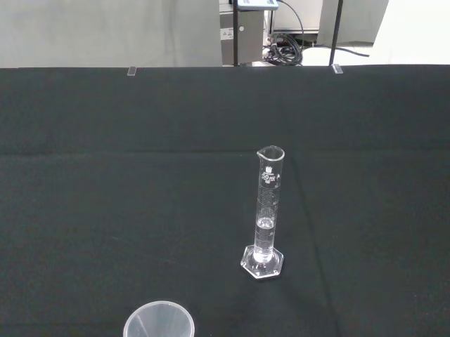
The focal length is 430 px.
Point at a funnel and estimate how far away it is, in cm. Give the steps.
Position in the image: (158, 321)
Edges: (128, 318), (192, 318)
Size in pixels = 192 - 128 = 64 px
True size ~ 5.7 cm
Distance = focal length * true size / size in pixels = 430 * 5.7 / 64 = 38.3 cm
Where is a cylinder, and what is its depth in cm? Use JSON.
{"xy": [266, 213], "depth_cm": 53.5}
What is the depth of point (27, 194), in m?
0.713
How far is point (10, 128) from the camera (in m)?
0.855
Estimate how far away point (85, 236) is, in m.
0.646
